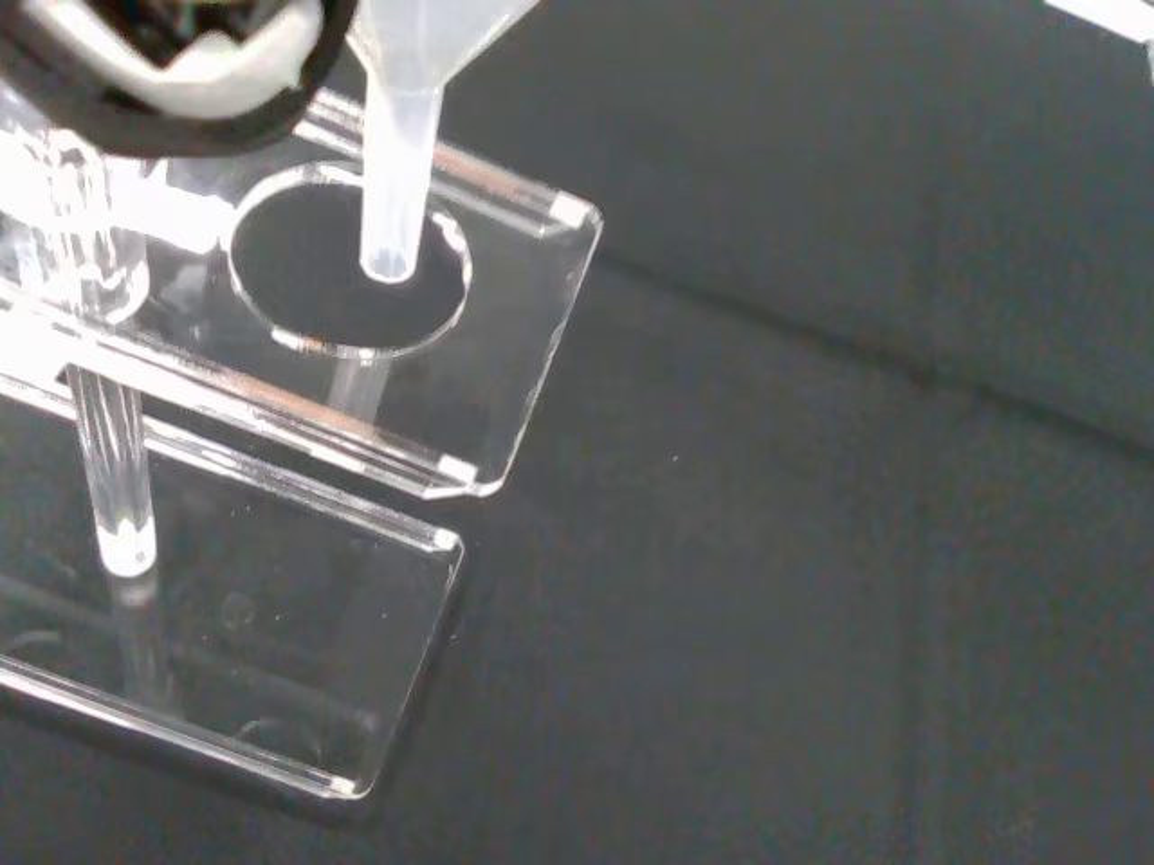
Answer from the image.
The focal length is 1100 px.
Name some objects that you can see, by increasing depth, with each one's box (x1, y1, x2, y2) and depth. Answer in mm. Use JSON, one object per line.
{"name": "clear glass tube", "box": [2, 90, 157, 577], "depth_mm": 207}
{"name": "clear acrylic rack", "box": [0, 90, 600, 798], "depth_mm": 361}

